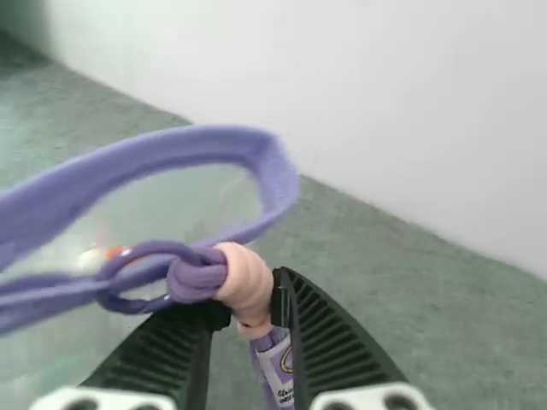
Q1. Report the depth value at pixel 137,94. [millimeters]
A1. 457 mm

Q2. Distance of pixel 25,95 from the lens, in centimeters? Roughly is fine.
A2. 43 cm

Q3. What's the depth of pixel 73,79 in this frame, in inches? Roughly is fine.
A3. 18 in

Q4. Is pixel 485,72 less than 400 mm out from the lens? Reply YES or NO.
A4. YES

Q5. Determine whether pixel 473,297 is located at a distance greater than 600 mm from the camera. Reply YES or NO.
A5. NO

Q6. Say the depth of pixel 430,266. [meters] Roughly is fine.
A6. 0.37 m

